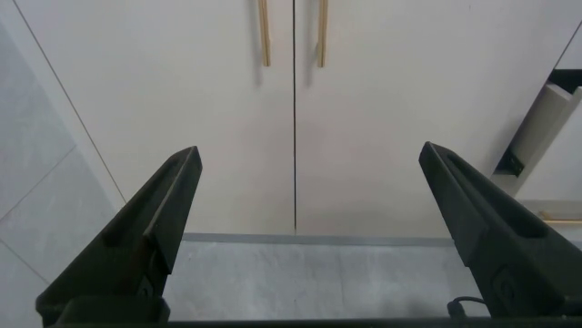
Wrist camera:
Work out which of the surface at x=406, y=248 and the cupboard doors located at x=295, y=108 is closer to the camera.
the cupboard doors located at x=295, y=108
How far does the surface at x=401, y=33 lie from the point of view of this shot?
42 cm
Give the depth of the surface at x=394, y=126 relative to the camera.
52 cm
I'd like the distance from the camera to the surface at x=251, y=174.
60 cm
